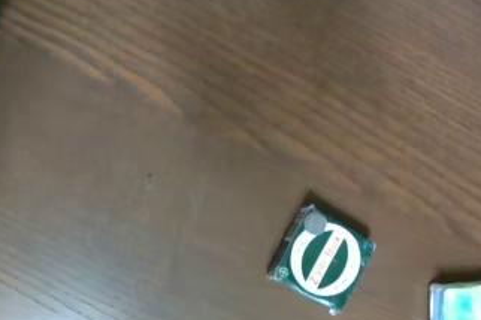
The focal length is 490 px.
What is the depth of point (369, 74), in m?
0.41
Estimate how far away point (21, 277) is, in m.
0.37
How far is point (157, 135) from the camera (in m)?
0.39
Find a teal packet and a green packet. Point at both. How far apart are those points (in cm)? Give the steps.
Teal packet: at (466, 305), depth ≈ 39.5 cm
Green packet: at (323, 254), depth ≈ 37.7 cm
Offset across the image ≈ 12.9 cm
Depth offset = 39.5 - 37.7 = 1.8 cm
Total distance = √(offset across the image² + depth offset²) = √(12.9² + 1.8²) = 13.0 cm
